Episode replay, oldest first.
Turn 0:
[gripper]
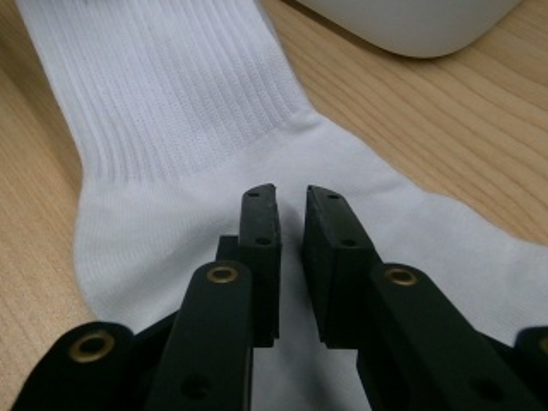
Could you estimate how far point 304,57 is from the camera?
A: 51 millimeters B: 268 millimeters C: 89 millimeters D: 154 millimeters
D
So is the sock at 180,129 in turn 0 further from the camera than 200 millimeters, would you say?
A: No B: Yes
A
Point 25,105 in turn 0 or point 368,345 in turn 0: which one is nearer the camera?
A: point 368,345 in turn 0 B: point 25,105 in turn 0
A
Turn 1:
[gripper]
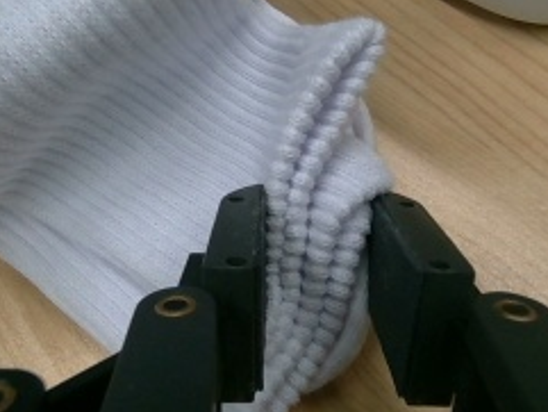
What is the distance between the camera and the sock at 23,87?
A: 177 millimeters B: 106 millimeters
B
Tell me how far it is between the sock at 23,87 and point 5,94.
4 millimeters
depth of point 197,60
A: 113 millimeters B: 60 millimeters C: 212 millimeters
A
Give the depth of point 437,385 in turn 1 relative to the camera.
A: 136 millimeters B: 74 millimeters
B
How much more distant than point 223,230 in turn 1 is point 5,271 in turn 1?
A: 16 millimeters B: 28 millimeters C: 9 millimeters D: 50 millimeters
D
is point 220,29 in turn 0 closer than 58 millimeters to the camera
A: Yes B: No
B
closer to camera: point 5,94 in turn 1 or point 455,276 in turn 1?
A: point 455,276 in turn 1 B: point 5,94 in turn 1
A
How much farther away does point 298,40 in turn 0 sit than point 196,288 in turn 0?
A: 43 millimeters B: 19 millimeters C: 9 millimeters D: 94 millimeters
D
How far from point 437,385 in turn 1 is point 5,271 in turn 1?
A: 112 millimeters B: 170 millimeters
A
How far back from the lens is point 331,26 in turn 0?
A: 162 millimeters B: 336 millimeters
A
